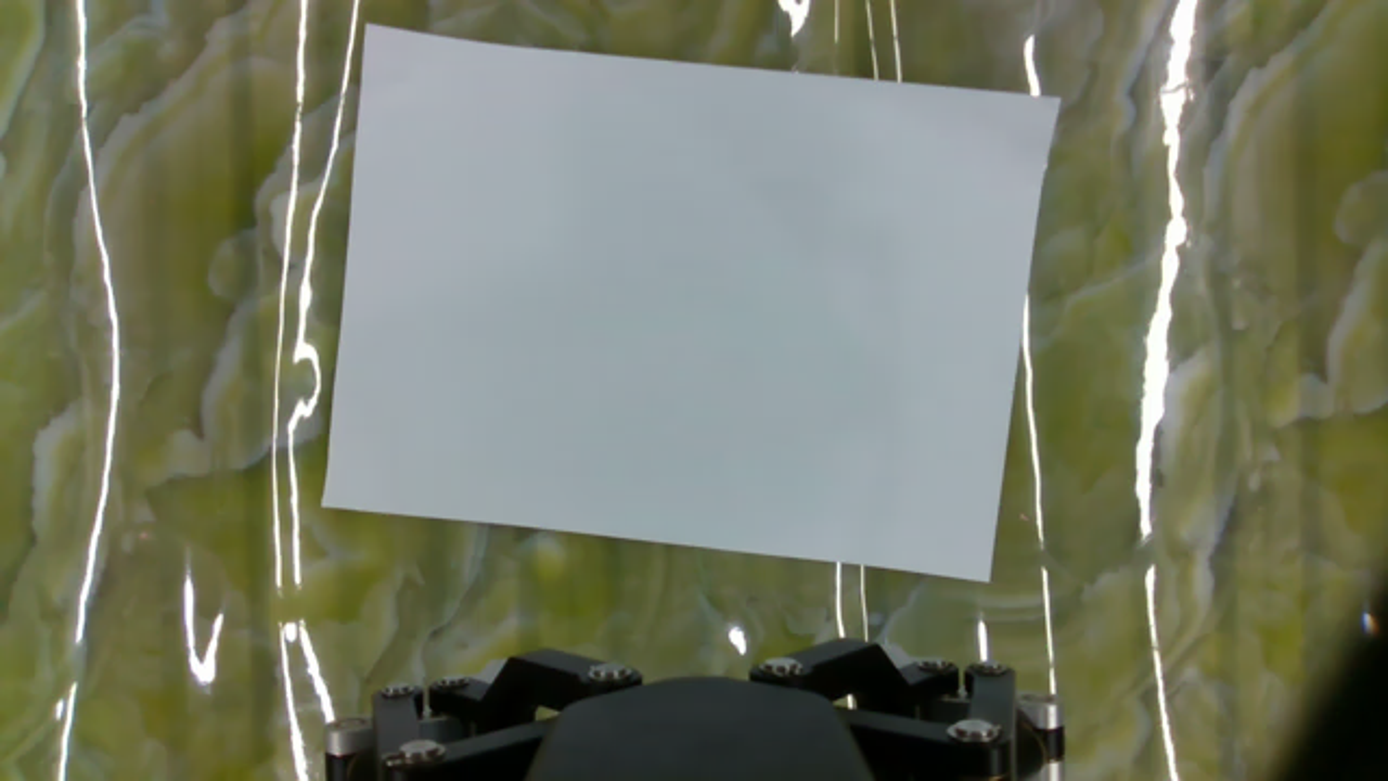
**Question:** Looking at this picture, how long is the paper @ (690,257)? Don't use digits.
**Answer:** thirty centimetres

**Question:** Planning a pinch grasp on the paper @ (690,257): how wide is it? Don't use digits.
**Answer:** twenty-one centimetres

**Question:** What depth would a depth sensor at the camera report for the paper @ (690,257)? Don't use digits.
**Answer:** forty-four centimetres

